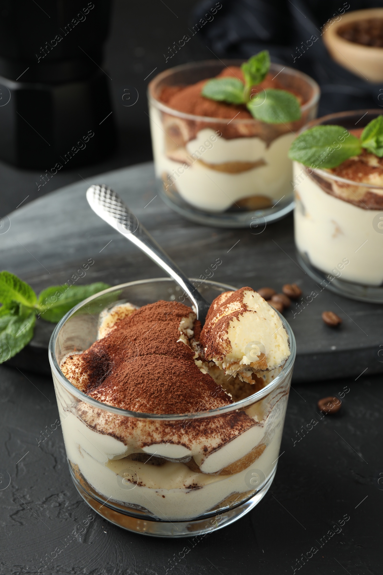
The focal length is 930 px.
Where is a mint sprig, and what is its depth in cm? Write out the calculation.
Location: (255, 102)
Endpoints: (209, 80), (300, 111)
Size in the image = sqrt((300 - 209)^2 + (111 - 80)^2) = 96 px
Physical size: about 5.1 cm
Depth = focal length * physical size / size in the image = 930 * 5.1 / 96 = 49.4 cm
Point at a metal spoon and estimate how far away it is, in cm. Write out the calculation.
Location: (142, 240)
Endpoints: (91, 186), (207, 311)
Size in the image = sqrt((207 - 91)^2 + (311 - 186)^2) = 171 px
Physical size: about 7.9 cm
Depth = focal length * physical size / size in the image = 930 * 7.9 / 171 = 43.0 cm
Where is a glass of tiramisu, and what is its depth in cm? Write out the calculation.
Location: (171, 405)
Endpoints: (171, 280), (171, 536)
Size in the image = 536 - 280 = 256 px
Physical size: about 8.8 cm
Depth = focal length * physical size / size in the image = 930 * 8.8 / 256 = 32.0 cm
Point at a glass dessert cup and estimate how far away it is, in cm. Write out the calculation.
Location: (178, 474)
Endpoints: (52, 336), (247, 510)
Size in the image = sqrt((247 - 52)^2 + (510 - 336)^2) = 261 px
Physical size: about 8.9 cm
Depth = focal length * physical size / size in the image = 930 * 8.9 / 261 = 31.7 cm
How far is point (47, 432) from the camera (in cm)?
38.1
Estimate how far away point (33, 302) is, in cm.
42.5
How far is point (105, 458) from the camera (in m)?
0.310
